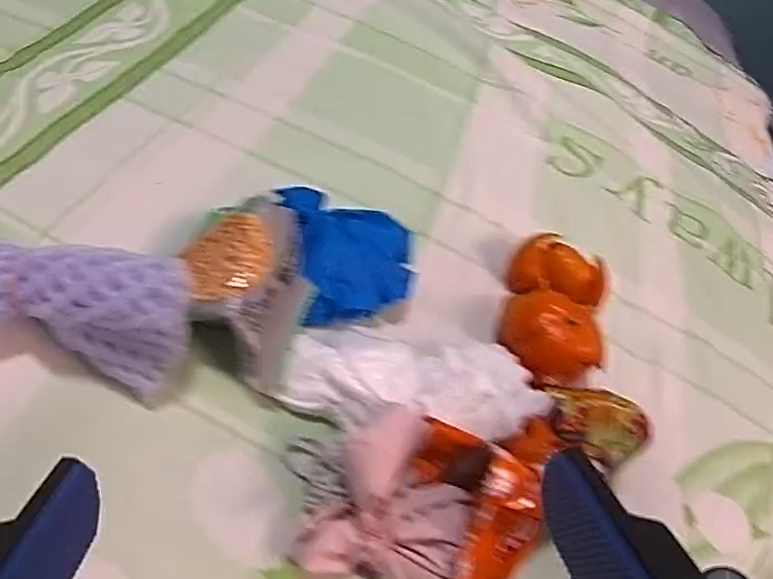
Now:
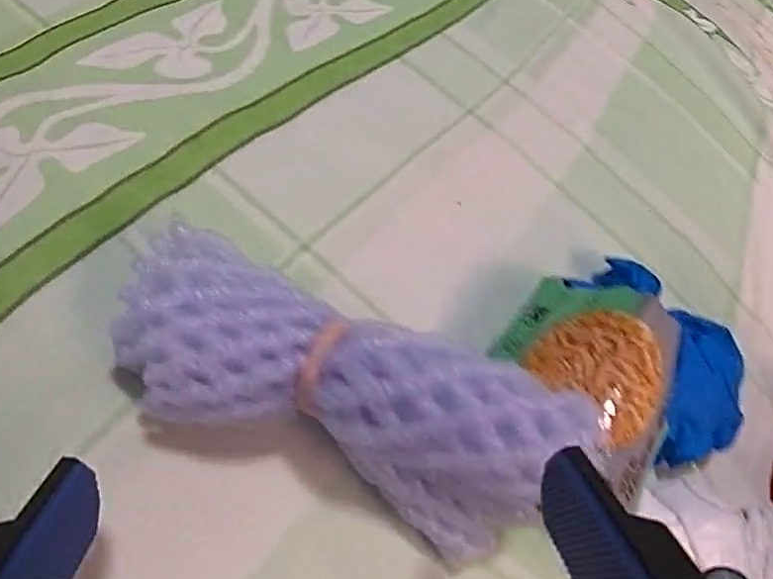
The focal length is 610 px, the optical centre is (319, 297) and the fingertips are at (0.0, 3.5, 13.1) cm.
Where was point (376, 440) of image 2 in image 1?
[71, 320]
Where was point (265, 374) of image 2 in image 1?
out of view
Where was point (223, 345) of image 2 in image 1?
out of view
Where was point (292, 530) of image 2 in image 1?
[34, 397]
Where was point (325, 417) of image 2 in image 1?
[34, 311]
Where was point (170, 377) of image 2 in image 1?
out of view
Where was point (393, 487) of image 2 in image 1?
[86, 349]
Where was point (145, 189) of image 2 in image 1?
out of view
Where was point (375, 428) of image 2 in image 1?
[69, 312]
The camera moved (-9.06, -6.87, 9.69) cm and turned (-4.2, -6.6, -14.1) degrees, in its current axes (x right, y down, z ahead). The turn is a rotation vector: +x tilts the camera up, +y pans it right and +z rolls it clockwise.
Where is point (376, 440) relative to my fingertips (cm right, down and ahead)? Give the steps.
Match in image 1: (71, 320)
Lens distortion: too large to triangulate
Estimated depth: about 14.0 cm
Right of the camera = (x - centre x) * depth / focal length = (376 - 319) * 14.0 / 610 = 1.3 cm
Down from the camera = (y - centre y) * depth / focal length = (440 - 297) * 14.0 / 610 = 3.3 cm
From the fingertips = (right, down, depth) - fingertips = (1.3, 3.3, 14.0) - (0.0, 3.5, 13.1) = (1.3, -0.2, 0.9) cm
Between the fingers? maybe
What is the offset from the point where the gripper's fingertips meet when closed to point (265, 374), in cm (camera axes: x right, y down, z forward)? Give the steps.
Match in image 1: out of view, so can't triangulate
Estimated depth: about 14.2 cm
Right of the camera = (x - centre x) * depth / focal length = (265 - 319) * 14.2 / 610 = -1.3 cm
Down from the camera = (y - centre y) * depth / focal length = (374 - 297) * 14.2 / 610 = 1.8 cm
From the fingertips = (right, down, depth) - fingertips = (-1.3, 1.8, 14.2) - (0.0, 3.5, 13.1) = (-1.3, -1.7, 1.1) cm
Between the fingers? no
